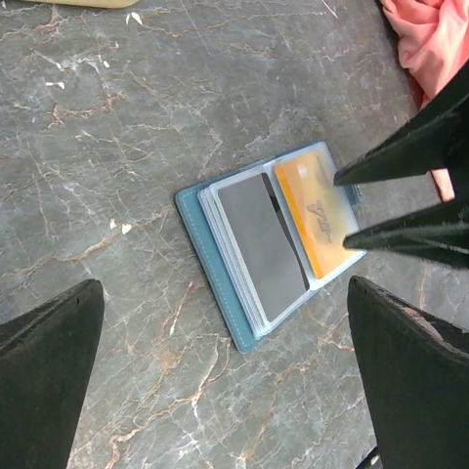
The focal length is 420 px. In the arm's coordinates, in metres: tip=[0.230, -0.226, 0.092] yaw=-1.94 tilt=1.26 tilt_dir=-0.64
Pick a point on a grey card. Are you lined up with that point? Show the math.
Grey card: pixel (267, 251)
Where the gripper would land if it went straight down: (118, 309)
Error right in the image ~ 0.088 m
Error up in the image ~ 0.039 m
Image right, in the arm's axes = (cos(yaw), sin(yaw)) = (cos(-1.94), sin(-1.94)) = (-0.361, -0.933)
Image up, in the arm's axes = (-sin(yaw), cos(yaw)) = (0.933, -0.361)
Move = error right * image right + error up * image up = 0.088 * (-0.361, -0.933) + 0.039 * (0.933, -0.361) = (0.005, -0.096) m
Goal = tip + move = (0.230, -0.226) + (0.005, -0.096) = (0.235, -0.322) m
Length of the move = sqrt(0.005**2 + (-0.096)**2) = 0.096 m
Lined up (within 0.02 m)? 0.096 >= 0.02, so no
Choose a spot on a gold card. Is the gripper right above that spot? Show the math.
Gold card: pixel (310, 192)
Where the gripper would land if it went straight down: (118, 309)
Error right in the image ~ 0.132 m
Error up in the image ~ 0.090 m
Image right, in the arm's axes = (cos(yaw), sin(yaw)) = (cos(-1.94), sin(-1.94)) = (-0.361, -0.933)
Image up, in the arm's axes = (-sin(yaw), cos(yaw)) = (0.933, -0.361)
Move = error right * image right + error up * image up = 0.132 * (-0.361, -0.933) + 0.090 * (0.933, -0.361) = (0.036, -0.156) m
Goal = tip + move = (0.230, -0.226) + (0.036, -0.156) = (0.266, -0.382) m
Length of the move = sqrt(0.036**2 + (-0.156)**2) = 0.160 m
Lined up (within 0.02 m)? 0.160 >= 0.02, so no
